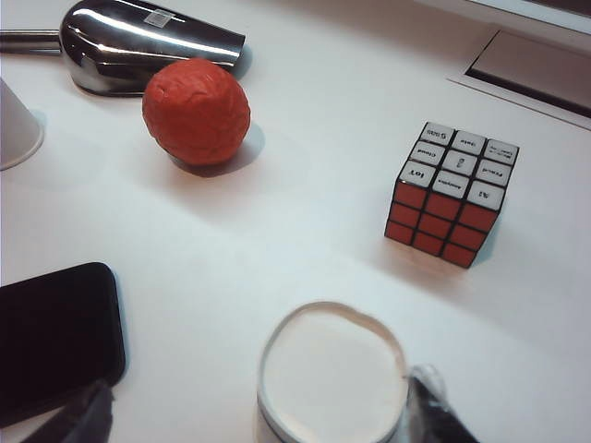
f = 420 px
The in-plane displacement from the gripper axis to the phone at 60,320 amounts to 5.1 inches left and 3.7 inches down.
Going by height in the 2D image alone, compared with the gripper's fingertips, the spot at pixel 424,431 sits lower.
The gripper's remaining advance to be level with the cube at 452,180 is 6.1 inches.
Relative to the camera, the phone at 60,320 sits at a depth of 9.5 inches.
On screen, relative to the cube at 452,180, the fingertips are lower.
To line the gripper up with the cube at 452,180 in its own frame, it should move 3.6 inches right and 0.9 inches down.
